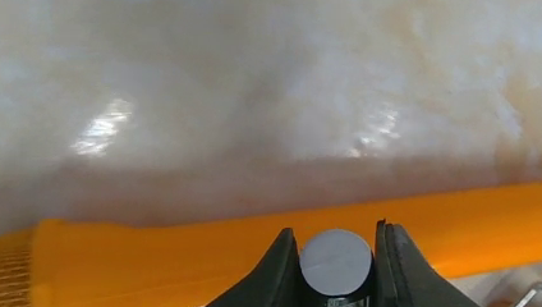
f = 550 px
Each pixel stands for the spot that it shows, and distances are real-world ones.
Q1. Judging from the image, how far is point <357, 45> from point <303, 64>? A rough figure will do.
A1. approx 2 cm

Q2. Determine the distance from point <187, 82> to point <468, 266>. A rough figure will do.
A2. 12 cm or so.

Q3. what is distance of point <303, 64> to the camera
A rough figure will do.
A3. 19 cm or so.

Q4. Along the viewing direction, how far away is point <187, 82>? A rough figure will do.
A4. Its depth is about 18 cm.

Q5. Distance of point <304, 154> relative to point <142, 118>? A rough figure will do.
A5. Around 6 cm.

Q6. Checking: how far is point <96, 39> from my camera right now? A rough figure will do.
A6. Around 18 cm.

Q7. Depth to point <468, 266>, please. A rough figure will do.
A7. 19 cm, roughly.

